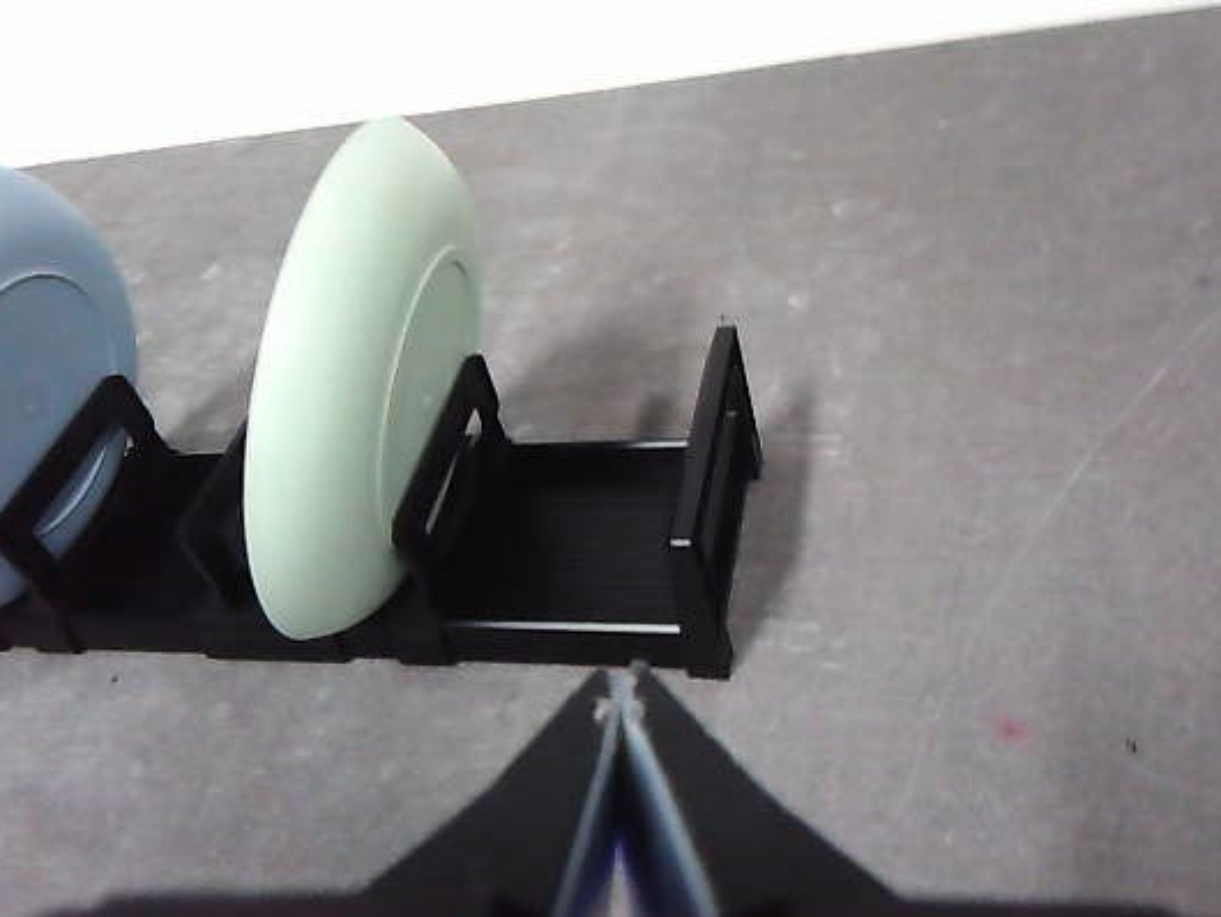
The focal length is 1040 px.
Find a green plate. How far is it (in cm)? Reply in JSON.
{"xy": [355, 385], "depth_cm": 32.4}
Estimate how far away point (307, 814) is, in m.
0.40
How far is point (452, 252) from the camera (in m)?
0.38
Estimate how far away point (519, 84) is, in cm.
80.0
